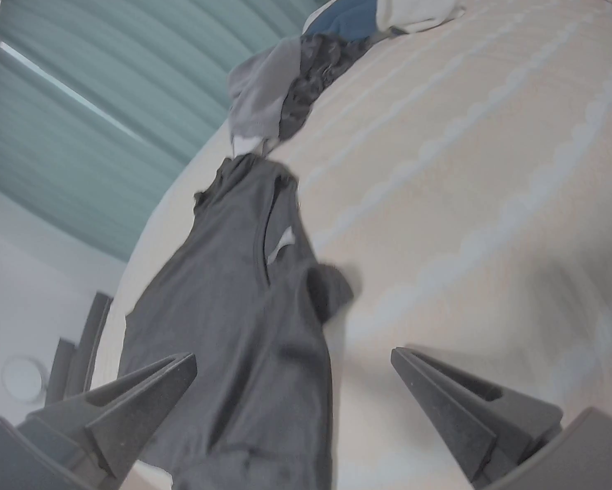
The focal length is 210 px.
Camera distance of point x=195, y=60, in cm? That's 100.1cm.
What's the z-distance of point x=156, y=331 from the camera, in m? Point x=156, y=331 sits about 0.293m away.
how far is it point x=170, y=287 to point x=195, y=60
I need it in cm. Close to 150.1cm.
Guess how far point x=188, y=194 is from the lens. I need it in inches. 24.8in.
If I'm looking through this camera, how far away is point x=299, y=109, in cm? Roughly 29.6cm.
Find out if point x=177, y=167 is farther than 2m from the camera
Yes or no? No.
